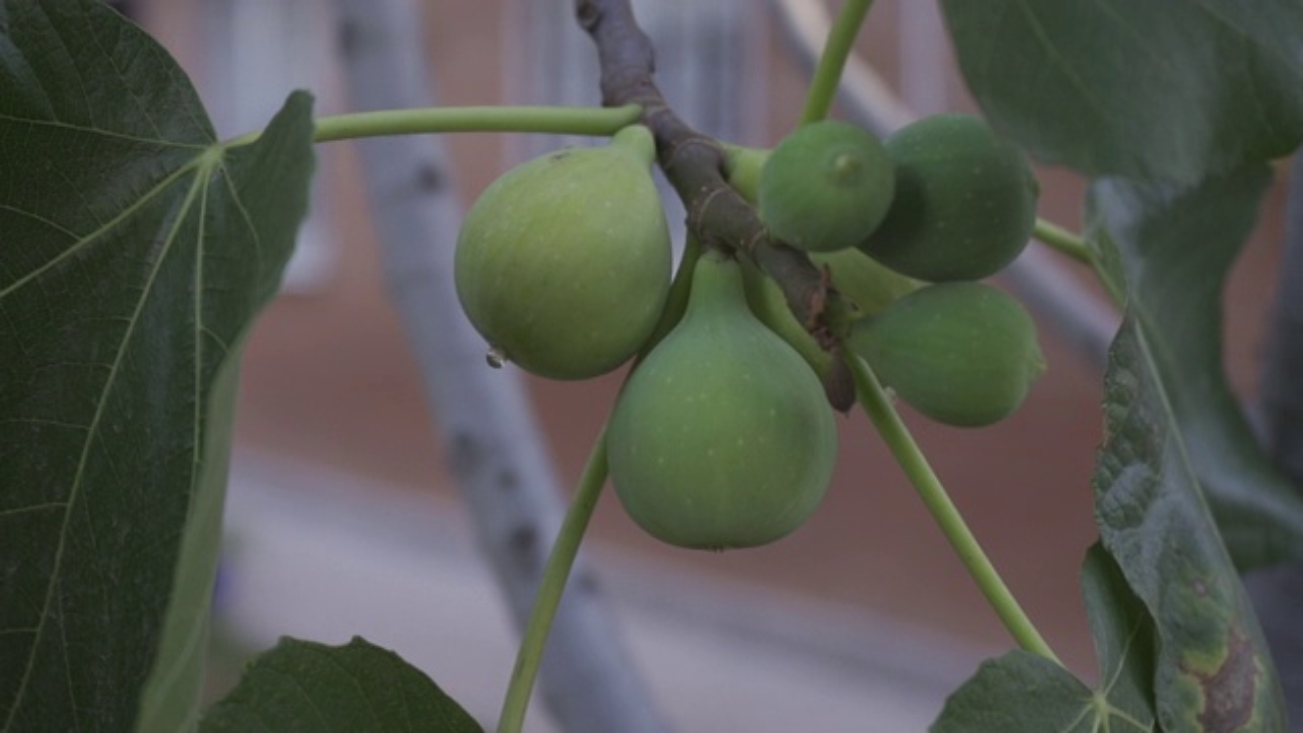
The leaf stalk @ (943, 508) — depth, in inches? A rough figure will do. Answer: 17in
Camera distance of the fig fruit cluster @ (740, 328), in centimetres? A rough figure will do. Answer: 43cm
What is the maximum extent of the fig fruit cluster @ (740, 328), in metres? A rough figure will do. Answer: 0.10m
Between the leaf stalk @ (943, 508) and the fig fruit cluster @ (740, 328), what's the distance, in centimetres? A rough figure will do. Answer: 5cm
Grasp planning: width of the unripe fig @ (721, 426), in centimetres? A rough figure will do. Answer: 4cm
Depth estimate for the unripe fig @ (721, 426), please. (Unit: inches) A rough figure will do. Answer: 16in
